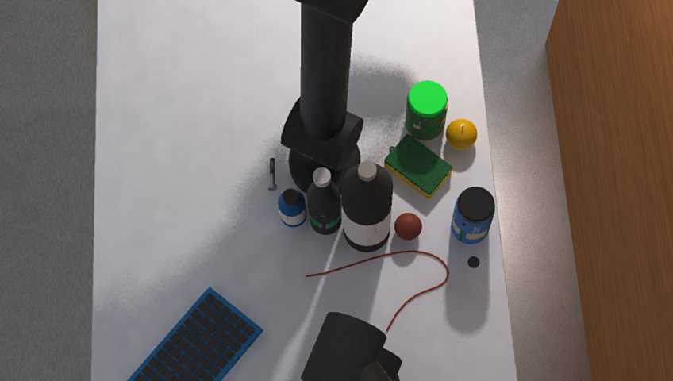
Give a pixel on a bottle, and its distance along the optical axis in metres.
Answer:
(324,203), 2.009 metres

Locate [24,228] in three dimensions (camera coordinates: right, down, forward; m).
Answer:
(-0.844, 0.104, 3.102)

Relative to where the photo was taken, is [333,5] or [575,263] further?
[575,263]

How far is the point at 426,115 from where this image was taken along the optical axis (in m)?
2.109

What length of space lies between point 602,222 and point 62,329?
1.411 m

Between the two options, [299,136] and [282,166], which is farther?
[282,166]

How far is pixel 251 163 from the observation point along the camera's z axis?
2.207m

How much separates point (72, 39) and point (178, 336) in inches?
58.78

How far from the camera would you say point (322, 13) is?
166.1cm

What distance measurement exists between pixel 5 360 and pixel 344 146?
141.4 cm

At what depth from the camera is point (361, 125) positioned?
2.056m

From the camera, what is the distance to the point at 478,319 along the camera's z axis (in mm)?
2089

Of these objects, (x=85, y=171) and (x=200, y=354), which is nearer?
(x=200, y=354)

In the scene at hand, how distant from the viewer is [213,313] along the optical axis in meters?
2.086

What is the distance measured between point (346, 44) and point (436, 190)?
1.639 ft

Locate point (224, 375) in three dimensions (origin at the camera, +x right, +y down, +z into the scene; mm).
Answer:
(-202, 333, 2054)

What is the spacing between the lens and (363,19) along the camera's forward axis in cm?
231.2

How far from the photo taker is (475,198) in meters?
2.033
